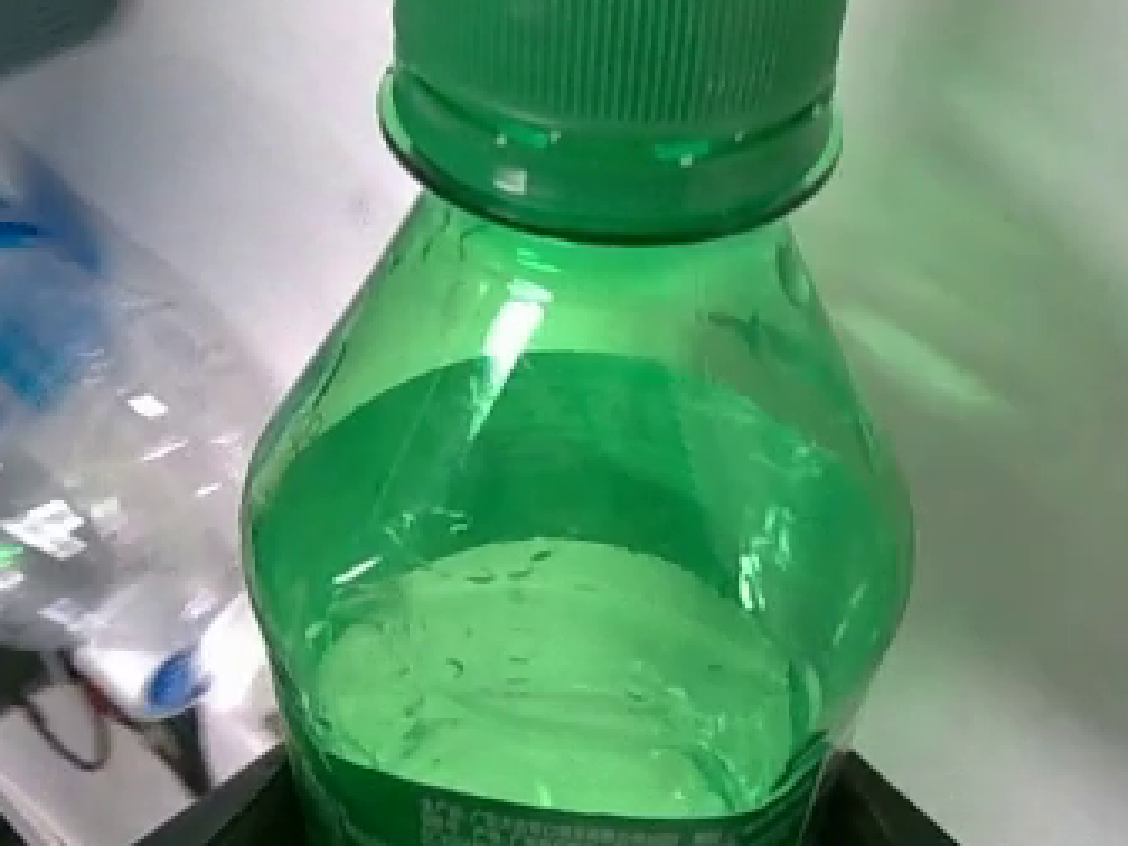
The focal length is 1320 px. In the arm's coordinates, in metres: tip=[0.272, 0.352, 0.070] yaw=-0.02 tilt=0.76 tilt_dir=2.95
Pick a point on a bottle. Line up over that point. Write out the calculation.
Bottle: pixel (579, 522)
Where the gripper would land: (573, 764)
Offset right in the picture ≈ 0.017 m
Offset up in the picture ≈ 0.054 m
Picture right, in the arm's axes = (cos(yaw), sin(yaw)) = (cos(-0.02), sin(-0.02)) = (1.000, -0.020)
Picture up, in the arm's axes = (-sin(yaw), cos(yaw)) = (0.020, 1.000)
Move = offset right · picture right + offset up · picture up = 0.017 · (1.000, -0.020) + 0.054 · (0.020, 1.000) = (0.018, 0.054) m
New position = tip + move = (0.272, 0.352) + (0.018, 0.054) = (0.290, 0.406) m
Distance to move = √(0.018² + 0.054²) = 0.057 m
Lined up to begin with (within 0.02 m)? 0.057 ≥ 0.02, so no
